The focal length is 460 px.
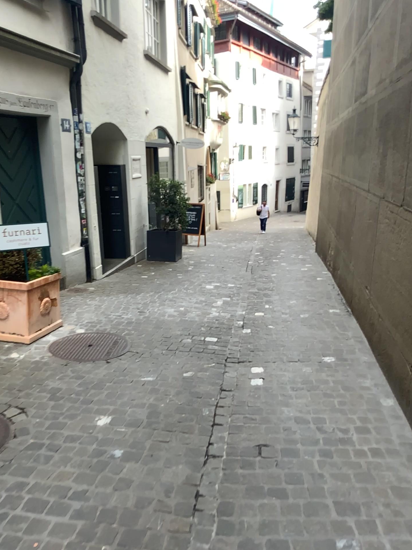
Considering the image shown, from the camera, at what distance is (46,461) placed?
2404 mm

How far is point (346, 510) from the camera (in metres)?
2.03

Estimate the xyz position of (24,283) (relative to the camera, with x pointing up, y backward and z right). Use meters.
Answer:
(-0.08, -4.08, -1.62)

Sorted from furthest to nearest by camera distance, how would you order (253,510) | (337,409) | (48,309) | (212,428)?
(48,309) > (337,409) > (212,428) > (253,510)

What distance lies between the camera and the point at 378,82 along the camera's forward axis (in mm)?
3894

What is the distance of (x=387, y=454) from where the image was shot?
96.1 inches

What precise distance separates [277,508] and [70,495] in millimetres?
958

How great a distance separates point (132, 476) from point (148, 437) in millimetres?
356

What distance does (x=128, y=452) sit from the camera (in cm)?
250

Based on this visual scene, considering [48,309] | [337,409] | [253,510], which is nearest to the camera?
[253,510]

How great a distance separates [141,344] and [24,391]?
121cm

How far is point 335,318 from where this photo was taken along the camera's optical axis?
4.82 metres

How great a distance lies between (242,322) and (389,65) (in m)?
2.68

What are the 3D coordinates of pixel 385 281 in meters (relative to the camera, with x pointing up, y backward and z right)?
(-0.05, -3.65, 1.43)

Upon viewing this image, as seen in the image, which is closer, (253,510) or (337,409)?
(253,510)

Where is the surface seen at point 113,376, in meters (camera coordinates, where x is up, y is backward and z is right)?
(-0.77, -3.46, -0.70)

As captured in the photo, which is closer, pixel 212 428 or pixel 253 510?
pixel 253 510

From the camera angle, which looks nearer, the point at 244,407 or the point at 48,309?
the point at 244,407

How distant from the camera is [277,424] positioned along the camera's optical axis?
279 cm

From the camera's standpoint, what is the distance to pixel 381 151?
3.94 meters

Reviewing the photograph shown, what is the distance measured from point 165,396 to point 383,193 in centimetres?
243

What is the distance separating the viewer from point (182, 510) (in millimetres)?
2080

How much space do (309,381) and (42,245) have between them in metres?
2.61
